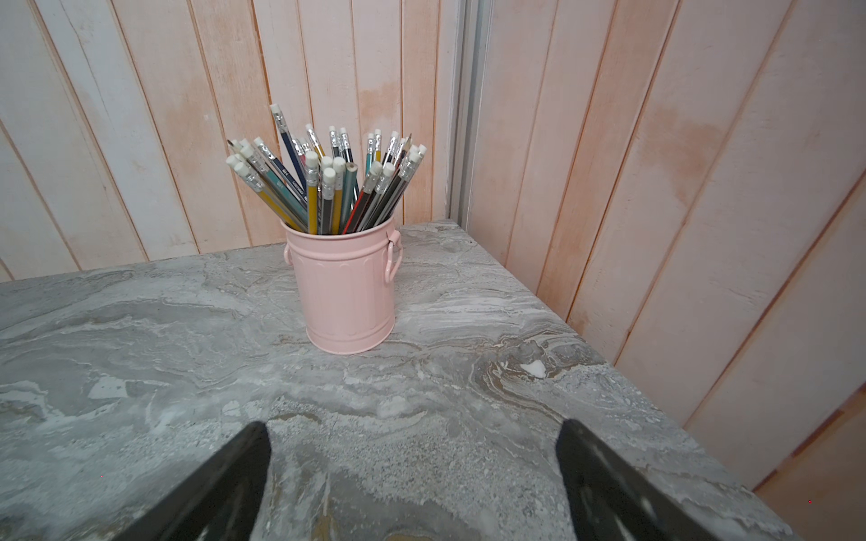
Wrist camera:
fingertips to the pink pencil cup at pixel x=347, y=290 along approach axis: 15 cm.
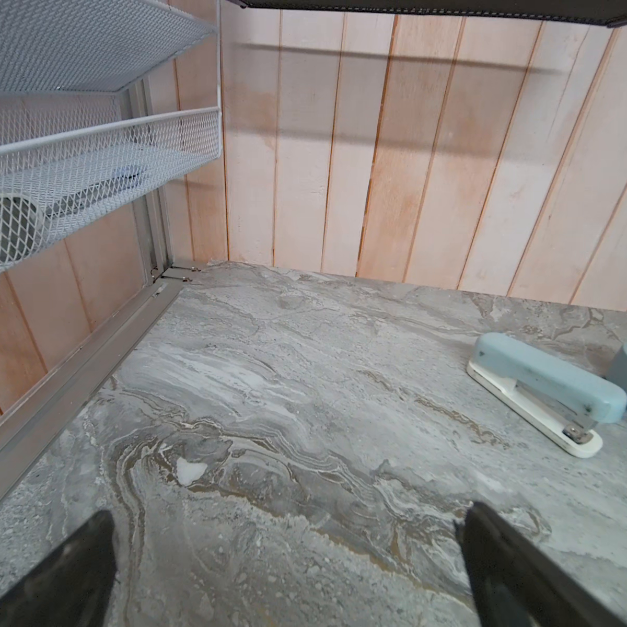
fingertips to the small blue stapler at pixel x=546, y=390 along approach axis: 15 cm.
